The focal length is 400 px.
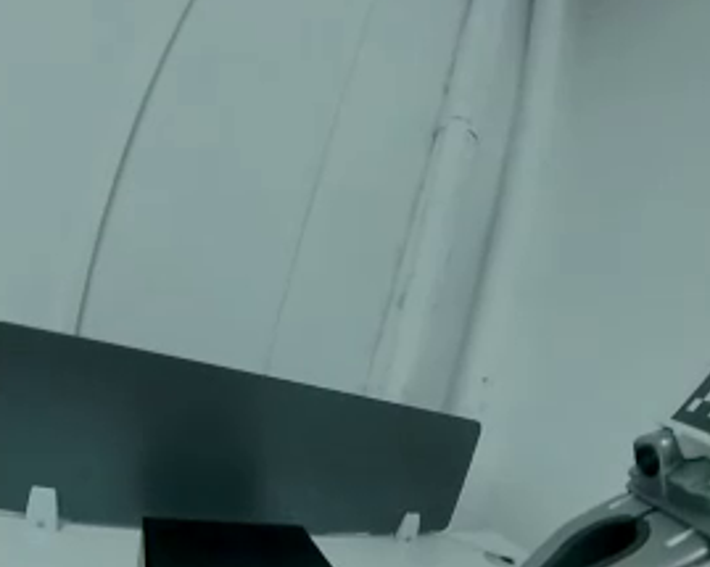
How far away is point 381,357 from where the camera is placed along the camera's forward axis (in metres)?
0.72

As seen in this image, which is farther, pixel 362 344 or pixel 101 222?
pixel 362 344

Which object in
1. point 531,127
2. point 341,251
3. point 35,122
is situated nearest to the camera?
point 35,122

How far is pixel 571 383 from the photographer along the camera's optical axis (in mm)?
830

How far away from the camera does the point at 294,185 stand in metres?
0.69

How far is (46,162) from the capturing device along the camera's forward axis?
1.651 feet

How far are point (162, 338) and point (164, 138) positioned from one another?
1.015ft

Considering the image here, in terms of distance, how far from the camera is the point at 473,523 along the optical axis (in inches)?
32.00

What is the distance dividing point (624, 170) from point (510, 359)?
0.57 meters

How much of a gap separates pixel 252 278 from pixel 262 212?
0.362ft

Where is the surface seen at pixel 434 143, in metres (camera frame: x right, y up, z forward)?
(0.158, 0.288, 0.826)

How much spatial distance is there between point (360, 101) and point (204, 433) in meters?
0.65

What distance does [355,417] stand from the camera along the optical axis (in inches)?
22.98

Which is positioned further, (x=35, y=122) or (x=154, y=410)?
(x=35, y=122)

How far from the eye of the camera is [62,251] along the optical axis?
50.8cm

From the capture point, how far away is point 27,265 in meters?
0.48

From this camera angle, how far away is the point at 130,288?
0.56 m

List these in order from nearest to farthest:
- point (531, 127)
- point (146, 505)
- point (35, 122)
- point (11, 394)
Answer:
point (11, 394) → point (146, 505) → point (35, 122) → point (531, 127)

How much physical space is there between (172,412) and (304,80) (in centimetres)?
59.7

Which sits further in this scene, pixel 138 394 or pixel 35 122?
pixel 35 122

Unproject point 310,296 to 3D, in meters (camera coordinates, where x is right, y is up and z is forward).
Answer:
(-0.078, -0.022, 0.697)

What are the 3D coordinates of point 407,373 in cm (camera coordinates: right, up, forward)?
(9.3, -15.3, 67.7)

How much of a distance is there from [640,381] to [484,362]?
0.34 m
